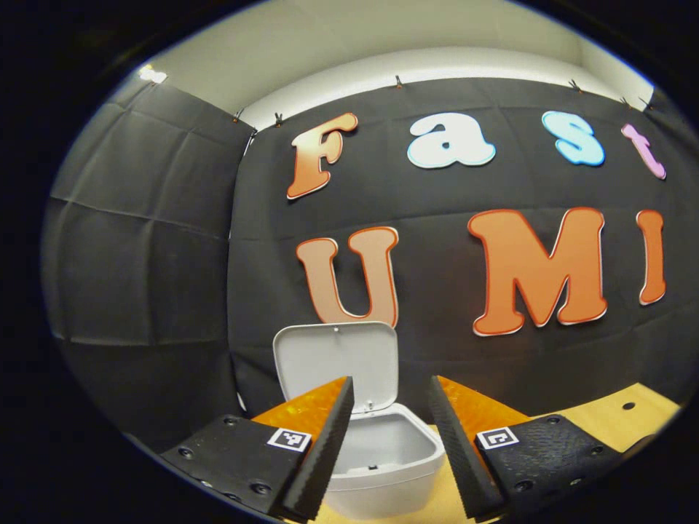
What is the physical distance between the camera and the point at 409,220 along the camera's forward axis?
22.65 inches

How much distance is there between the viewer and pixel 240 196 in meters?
0.86

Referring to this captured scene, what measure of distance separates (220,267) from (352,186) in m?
0.57

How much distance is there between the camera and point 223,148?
31.63 inches

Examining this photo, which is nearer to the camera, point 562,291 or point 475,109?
point 562,291

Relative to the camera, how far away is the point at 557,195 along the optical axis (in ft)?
1.28

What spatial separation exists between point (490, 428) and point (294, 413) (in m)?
0.10

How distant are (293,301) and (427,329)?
43.8cm

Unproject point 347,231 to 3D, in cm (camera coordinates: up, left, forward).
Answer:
(9.9, 0.7, 66.8)

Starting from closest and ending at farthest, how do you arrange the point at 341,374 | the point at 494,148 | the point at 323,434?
1. the point at 323,434
2. the point at 341,374
3. the point at 494,148

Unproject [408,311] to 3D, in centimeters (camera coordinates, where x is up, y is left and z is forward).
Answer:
(-14.2, -14.7, 56.5)

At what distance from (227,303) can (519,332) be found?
932 mm

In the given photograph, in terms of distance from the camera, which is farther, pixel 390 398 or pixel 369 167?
pixel 369 167

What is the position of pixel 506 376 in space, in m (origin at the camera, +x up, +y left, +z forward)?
(-0.349, -0.399, 0.439)

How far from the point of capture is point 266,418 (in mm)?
92

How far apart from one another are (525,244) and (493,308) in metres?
0.19

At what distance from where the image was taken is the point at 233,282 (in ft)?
2.57

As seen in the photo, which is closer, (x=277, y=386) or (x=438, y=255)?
(x=438, y=255)

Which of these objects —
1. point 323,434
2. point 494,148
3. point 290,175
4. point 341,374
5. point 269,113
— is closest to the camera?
point 323,434

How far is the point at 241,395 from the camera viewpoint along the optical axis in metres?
0.70

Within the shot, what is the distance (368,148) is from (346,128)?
16.6cm

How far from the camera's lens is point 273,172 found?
0.86m

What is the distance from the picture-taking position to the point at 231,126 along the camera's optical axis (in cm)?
82.7
